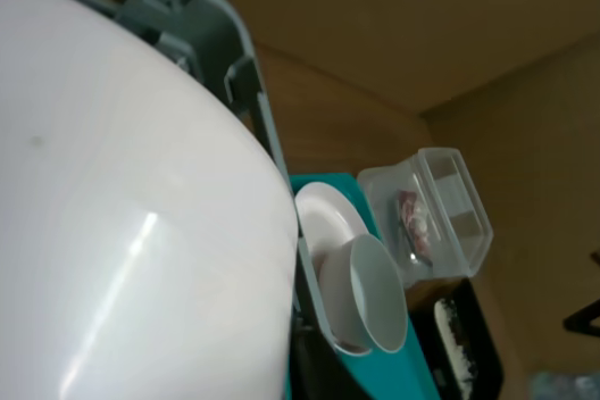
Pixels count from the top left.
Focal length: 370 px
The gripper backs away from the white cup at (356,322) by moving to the left.
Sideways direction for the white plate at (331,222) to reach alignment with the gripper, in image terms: left.
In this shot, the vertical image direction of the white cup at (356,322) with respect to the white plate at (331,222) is down.
